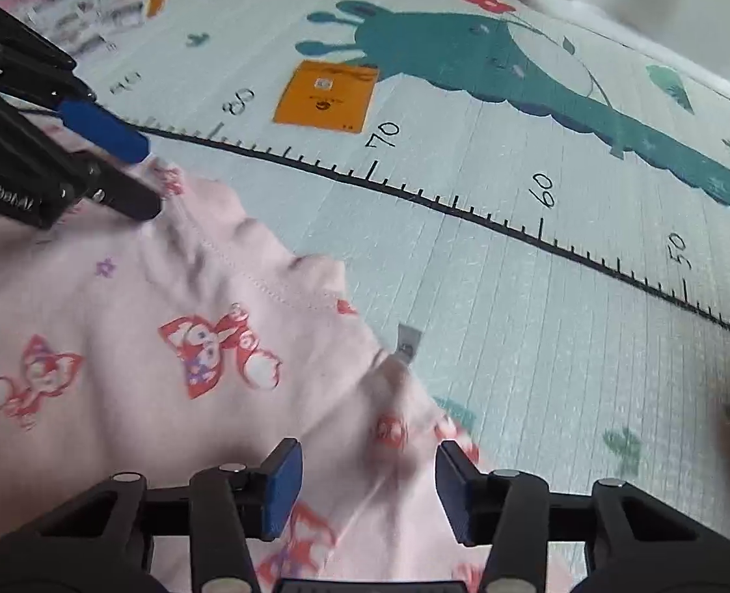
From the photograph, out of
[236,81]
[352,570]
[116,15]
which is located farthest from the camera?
[116,15]

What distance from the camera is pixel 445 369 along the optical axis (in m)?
0.205

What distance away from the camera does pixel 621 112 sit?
0.355 metres

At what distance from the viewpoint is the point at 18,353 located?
185 mm

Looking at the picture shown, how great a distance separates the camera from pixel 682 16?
0.401m

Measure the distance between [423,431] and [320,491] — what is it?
0.046 metres

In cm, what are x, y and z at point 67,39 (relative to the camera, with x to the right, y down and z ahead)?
(-29.2, -26.1, 36.3)

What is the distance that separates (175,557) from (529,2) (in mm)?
604

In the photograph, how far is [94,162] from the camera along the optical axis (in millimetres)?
174

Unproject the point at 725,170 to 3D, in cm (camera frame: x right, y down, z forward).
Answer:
(32.5, -12.2, 34.0)

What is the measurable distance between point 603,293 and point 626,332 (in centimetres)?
2.6

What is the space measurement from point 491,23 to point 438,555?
0.466 metres

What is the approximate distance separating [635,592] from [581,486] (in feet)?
0.485

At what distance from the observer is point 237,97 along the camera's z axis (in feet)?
0.995

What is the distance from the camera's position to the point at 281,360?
19.9cm

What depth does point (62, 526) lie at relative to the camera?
2.43 inches

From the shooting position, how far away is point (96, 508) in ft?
0.229

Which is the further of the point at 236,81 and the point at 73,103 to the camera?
the point at 236,81

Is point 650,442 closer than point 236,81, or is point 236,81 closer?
point 650,442

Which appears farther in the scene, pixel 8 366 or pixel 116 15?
pixel 116 15

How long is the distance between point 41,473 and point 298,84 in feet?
0.928

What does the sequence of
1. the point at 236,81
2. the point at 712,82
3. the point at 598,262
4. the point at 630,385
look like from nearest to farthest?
the point at 630,385 → the point at 598,262 → the point at 236,81 → the point at 712,82

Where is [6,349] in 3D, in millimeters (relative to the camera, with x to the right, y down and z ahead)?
(-172, 22, 185)
